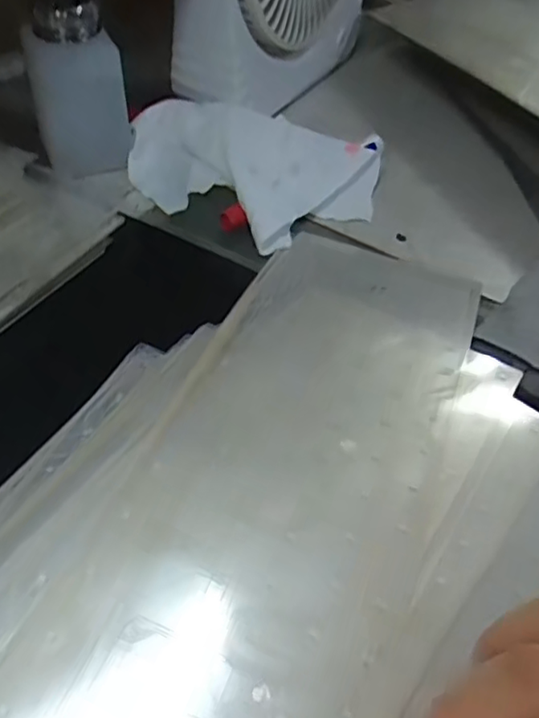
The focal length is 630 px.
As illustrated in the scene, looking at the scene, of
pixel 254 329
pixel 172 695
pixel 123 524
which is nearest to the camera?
pixel 172 695

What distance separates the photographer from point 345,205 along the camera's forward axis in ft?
1.339

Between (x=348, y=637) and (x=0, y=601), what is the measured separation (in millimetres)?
114

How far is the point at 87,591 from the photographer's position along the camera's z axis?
20.5cm

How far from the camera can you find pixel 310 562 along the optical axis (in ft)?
0.732

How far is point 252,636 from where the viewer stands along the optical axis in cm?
20.4

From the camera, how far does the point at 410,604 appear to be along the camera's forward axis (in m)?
0.217

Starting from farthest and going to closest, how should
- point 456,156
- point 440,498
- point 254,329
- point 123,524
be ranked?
point 456,156 → point 254,329 → point 440,498 → point 123,524

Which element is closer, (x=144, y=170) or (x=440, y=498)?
(x=440, y=498)

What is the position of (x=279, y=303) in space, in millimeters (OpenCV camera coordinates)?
(5, -27, 314)

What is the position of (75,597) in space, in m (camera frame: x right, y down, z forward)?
(-0.063, 0.077, 0.204)

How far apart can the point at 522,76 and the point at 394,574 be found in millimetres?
367

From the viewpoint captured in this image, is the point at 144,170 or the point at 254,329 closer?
the point at 254,329

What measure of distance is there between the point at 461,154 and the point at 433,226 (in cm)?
10.8

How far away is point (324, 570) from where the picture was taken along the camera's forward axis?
8.73 inches

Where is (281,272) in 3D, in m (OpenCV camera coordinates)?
(0.006, -0.047, 0.342)

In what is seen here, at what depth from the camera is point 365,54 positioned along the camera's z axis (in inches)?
22.32

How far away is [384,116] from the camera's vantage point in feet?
1.781

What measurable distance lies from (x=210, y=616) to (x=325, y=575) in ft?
0.140

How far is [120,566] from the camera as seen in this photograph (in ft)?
0.696

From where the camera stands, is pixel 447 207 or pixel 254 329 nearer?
pixel 254 329

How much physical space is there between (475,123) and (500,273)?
15.4 cm

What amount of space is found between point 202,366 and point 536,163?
282 millimetres
